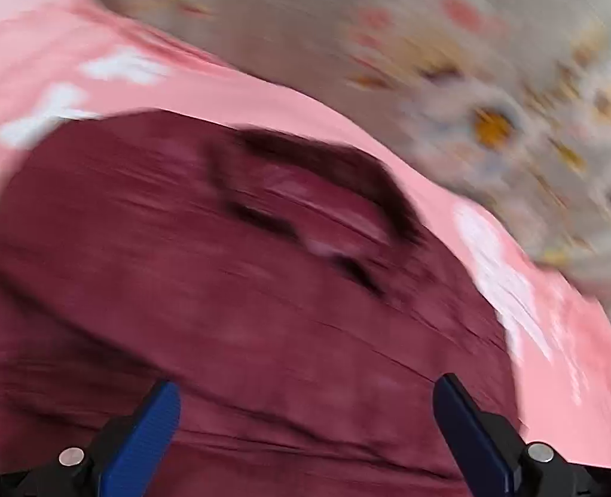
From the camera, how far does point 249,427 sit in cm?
18.8

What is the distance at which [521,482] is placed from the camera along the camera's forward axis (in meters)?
0.060

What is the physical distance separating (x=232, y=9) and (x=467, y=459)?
1.633 feet

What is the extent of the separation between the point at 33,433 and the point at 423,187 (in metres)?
0.556

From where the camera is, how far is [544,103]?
0.409 meters

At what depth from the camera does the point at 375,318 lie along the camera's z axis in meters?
0.299

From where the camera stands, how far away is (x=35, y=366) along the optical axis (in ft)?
0.487

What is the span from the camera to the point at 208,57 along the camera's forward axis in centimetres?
45.2

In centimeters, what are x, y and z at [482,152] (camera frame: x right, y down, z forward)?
(26.9, -15.0, 50.6)

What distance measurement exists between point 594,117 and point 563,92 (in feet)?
0.243

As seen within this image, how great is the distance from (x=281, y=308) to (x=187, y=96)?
28.5cm

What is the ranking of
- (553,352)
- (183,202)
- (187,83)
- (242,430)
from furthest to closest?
(553,352) > (187,83) > (183,202) > (242,430)

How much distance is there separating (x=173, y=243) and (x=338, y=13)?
332 mm

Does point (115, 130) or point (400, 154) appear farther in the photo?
point (400, 154)

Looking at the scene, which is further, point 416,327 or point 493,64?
point 493,64

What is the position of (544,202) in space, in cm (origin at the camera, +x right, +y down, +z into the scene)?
(41.7, -8.7, 54.2)

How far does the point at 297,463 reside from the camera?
188mm

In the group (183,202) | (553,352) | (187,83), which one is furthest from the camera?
(553,352)

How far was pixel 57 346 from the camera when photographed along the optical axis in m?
0.161

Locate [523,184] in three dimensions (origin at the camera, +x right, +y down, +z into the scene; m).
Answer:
(0.361, -0.113, 0.530)

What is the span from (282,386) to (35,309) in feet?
0.523

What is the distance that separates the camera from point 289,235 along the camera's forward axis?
12.71 inches

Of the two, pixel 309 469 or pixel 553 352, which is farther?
pixel 553 352
